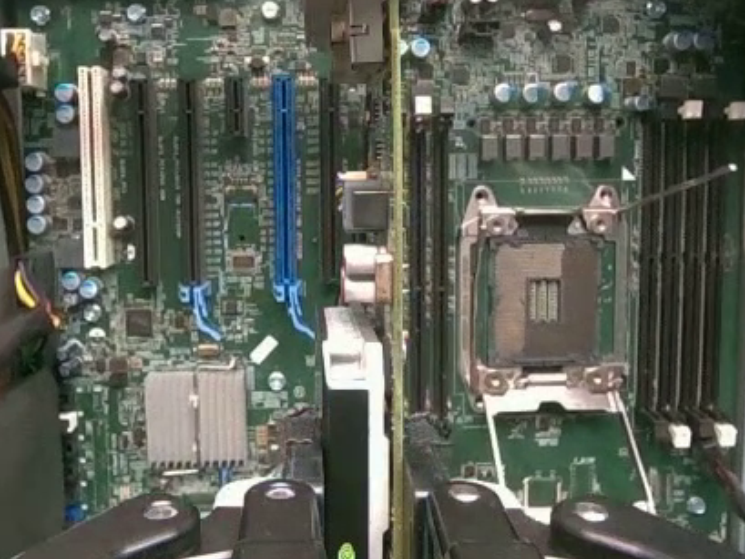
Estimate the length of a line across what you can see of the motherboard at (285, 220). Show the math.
Physical size ≈ 31.7 cm
Opposite edges: (32, 214), (739, 232)
Size in pixels = √((739 - 32)² + (232 - 214)²) = 707 px
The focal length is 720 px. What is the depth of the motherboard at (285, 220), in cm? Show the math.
Distance from the camera = focal length × physical size / size in pixels = 720 × 31.7 / 707 = 32.3 cm
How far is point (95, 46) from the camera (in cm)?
31.3
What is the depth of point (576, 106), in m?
0.32
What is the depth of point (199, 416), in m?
0.32
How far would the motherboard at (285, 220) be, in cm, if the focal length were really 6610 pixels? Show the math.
Distance from the camera = focal length × physical size / size in pixels = 6610 × 31.7 / 707 = 296.4 cm
